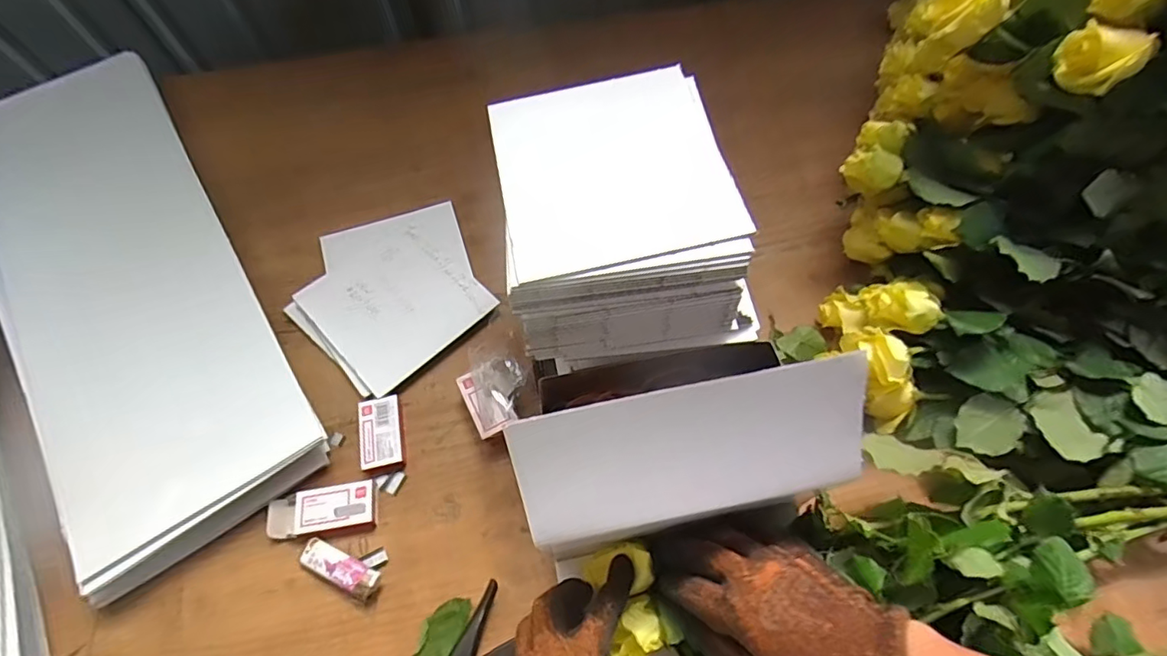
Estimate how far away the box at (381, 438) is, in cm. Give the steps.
Endpoints: (377, 398), (382, 469)
True size ≈ 6.8 cm
Size in pixels = √((382 − 377)² + (469 − 398)²) = 71 px
Focal length ≈ 550 px
Depth = focal length × true size ÷ size in pixels = 550 × 6.8 ÷ 71 = 52.7 cm
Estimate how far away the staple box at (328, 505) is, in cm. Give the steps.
Endpoints: (266, 520), (375, 500)
True size ≈ 10.0 cm
Size in pixels = √((375 − 266)² + (520 − 500)²) = 111 px
Depth = focal length × true size ÷ size in pixels = 550 × 10.0 ÷ 111 = 49.5 cm
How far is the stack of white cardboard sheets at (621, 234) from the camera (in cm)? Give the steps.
Endpoints: (599, 80), (648, 353)
True size ≈ 21.9 cm
Size in pixels = √((648 − 599)² + (353 − 80)²) = 277 px
Depth = focal length × true size ÷ size in pixels = 550 × 21.9 ÷ 277 = 43.5 cm
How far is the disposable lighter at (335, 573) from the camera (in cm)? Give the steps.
Endpoints: (303, 547), (377, 590)
True size ≈ 7.3 cm
Size in pixels = √((377 − 303)² + (590 − 547)²) = 86 px
Depth = focal length × true size ÷ size in pixels = 550 × 7.3 ÷ 86 = 46.7 cm
